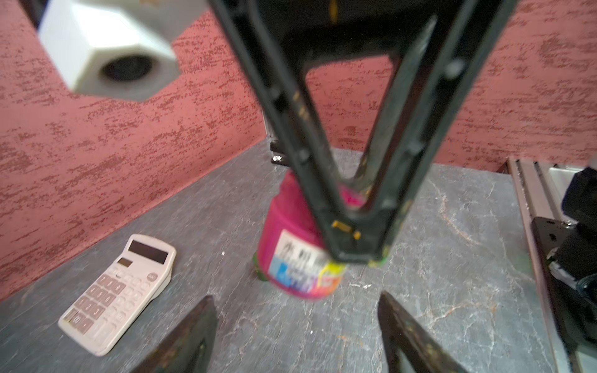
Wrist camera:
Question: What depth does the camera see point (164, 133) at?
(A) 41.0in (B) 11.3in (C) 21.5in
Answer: C

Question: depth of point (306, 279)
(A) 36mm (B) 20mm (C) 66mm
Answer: C

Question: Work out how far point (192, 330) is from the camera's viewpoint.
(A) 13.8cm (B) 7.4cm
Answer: B

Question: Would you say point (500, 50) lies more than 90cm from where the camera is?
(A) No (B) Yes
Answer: A

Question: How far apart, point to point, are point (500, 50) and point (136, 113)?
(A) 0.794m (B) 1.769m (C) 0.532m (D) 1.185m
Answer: A

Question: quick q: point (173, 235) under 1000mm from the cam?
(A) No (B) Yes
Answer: B

